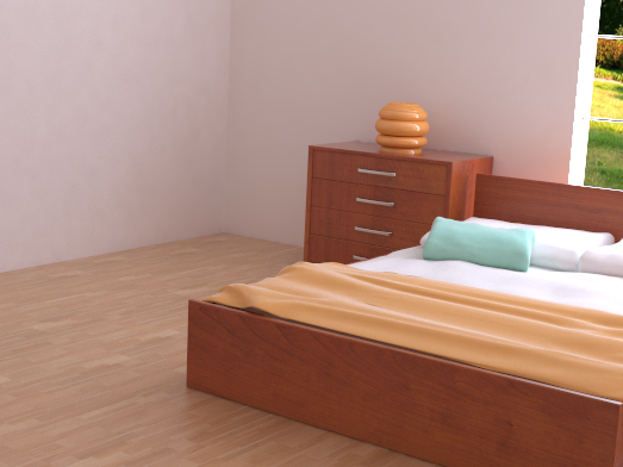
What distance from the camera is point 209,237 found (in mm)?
6049

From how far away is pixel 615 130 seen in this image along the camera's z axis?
22.3 feet

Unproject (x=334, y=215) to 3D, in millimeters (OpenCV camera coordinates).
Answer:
(112, -91, 5260)

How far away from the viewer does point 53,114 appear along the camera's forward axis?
16.6ft

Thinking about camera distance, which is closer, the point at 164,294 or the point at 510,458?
the point at 510,458

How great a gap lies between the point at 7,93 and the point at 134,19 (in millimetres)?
882

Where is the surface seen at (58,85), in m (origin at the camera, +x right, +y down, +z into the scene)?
(-1.22, -0.72, 5.07)

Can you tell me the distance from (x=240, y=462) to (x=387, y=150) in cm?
255

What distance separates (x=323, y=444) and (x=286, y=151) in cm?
306

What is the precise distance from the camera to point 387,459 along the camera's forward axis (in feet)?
9.68

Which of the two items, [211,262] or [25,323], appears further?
[211,262]

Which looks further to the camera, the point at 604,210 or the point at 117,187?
the point at 117,187

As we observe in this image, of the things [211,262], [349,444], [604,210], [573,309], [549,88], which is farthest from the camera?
[211,262]

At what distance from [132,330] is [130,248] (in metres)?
1.59

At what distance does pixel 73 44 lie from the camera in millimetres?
5107

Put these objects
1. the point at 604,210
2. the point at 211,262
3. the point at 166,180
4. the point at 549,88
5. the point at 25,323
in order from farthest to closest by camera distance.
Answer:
the point at 166,180
the point at 211,262
the point at 549,88
the point at 604,210
the point at 25,323

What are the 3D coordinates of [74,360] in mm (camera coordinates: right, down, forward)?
(-833, 446, 3688)

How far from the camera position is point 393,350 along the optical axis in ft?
9.74

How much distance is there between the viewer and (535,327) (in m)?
3.12

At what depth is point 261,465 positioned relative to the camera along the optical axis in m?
2.86

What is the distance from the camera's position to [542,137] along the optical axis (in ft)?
16.4

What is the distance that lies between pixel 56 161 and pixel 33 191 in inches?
7.6

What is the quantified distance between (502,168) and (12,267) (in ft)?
7.87
